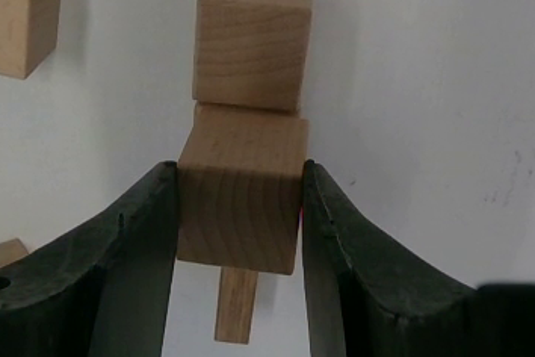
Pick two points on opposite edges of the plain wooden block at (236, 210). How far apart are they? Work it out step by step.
True size ≈ 4.1 cm
Edges: (230, 266), (248, 110)
Apparent size = √((248 - 230)² + (266 - 110)²) = 157 px
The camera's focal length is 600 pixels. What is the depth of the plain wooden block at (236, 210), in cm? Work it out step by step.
Distance from the camera = focal length · true size / apparent size = 600 · 4.1 / 157 = 15.7 cm
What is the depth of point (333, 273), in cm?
8.2
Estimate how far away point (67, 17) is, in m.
0.217
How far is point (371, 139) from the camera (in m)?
0.235
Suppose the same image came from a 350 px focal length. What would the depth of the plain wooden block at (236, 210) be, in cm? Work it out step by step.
Distance from the camera = focal length · true size / apparent size = 350 · 4.1 / 157 = 9.1 cm
